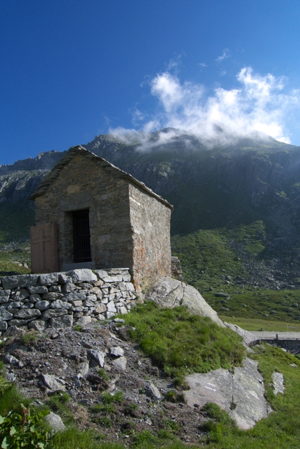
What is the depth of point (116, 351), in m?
7.57
